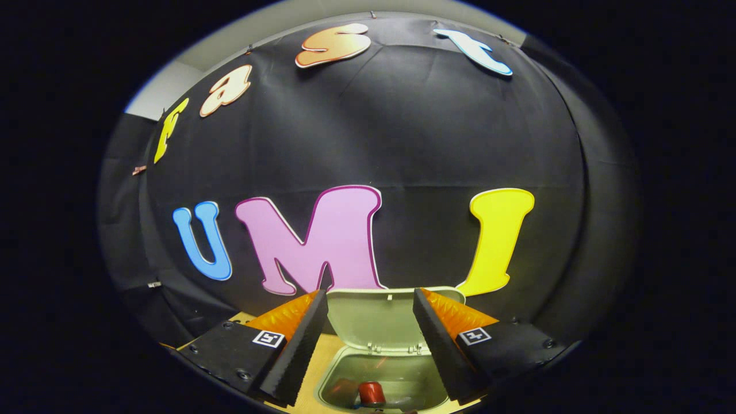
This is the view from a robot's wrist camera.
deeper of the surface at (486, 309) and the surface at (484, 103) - the surface at (486, 309)
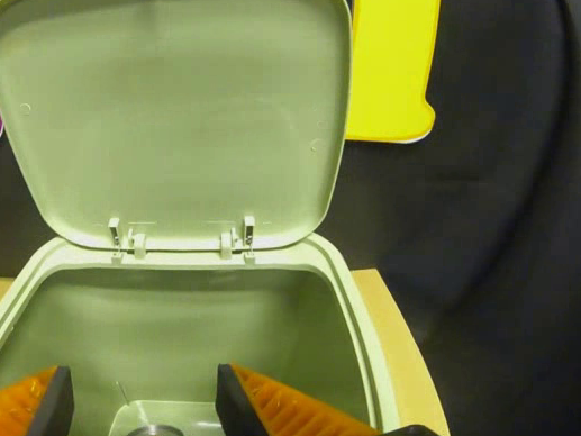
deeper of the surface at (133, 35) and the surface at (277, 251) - the surface at (277, 251)
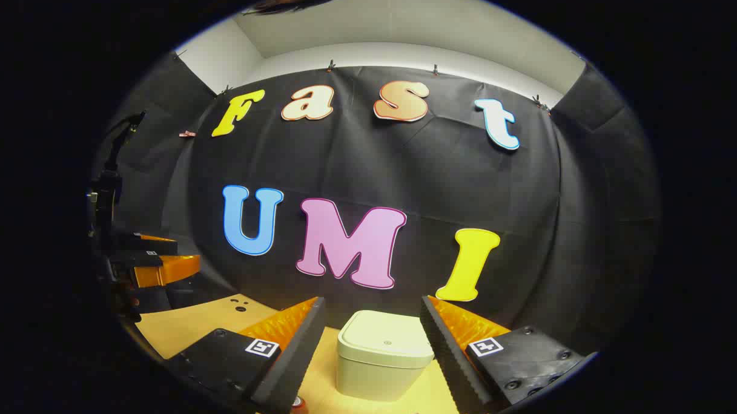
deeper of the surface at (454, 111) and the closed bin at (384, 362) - the surface at (454, 111)
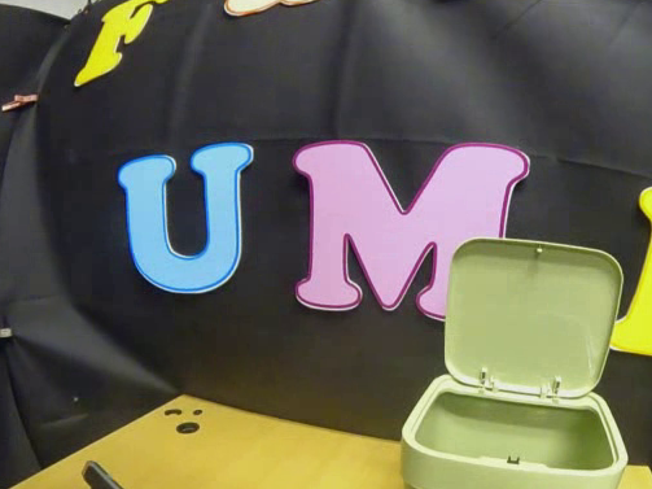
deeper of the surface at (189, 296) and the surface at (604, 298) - the surface at (189, 296)
